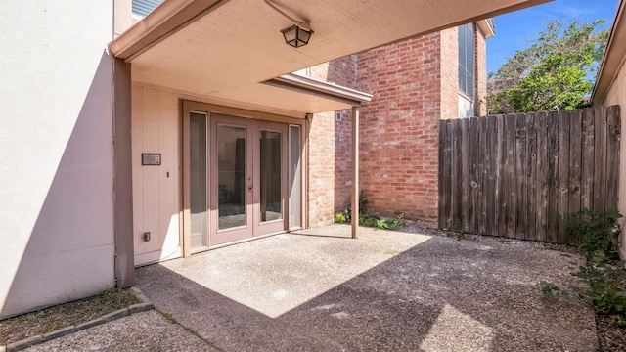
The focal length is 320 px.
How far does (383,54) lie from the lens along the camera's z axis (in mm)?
7324

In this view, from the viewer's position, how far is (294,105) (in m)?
5.67

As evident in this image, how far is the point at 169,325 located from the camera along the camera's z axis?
2.77m

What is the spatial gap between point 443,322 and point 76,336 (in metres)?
3.02

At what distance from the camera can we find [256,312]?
3053 mm

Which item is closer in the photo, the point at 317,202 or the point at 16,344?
the point at 16,344

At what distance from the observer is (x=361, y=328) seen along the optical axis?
276cm

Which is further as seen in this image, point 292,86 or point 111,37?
point 292,86

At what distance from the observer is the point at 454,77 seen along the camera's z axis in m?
7.26

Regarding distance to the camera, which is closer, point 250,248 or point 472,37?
point 250,248

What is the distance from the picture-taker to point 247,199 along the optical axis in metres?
5.62

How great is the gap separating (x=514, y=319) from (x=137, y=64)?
14.6ft

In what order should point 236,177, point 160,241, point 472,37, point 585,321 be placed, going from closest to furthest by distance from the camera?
point 585,321, point 160,241, point 236,177, point 472,37

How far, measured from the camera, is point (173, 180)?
458 cm

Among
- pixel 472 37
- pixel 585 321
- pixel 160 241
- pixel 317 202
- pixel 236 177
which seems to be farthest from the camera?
pixel 472 37

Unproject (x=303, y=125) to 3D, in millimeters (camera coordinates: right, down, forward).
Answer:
(-188, -1020, 6582)

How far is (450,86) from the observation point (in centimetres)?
700

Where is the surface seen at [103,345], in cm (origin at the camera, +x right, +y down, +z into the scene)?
(-157, 127, 244)

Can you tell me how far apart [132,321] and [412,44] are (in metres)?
6.86

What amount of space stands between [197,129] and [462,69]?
6842 millimetres

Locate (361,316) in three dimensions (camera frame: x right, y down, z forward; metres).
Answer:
(0.44, 1.28, 2.97)

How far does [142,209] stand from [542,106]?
34.0 feet

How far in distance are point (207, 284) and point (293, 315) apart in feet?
4.17
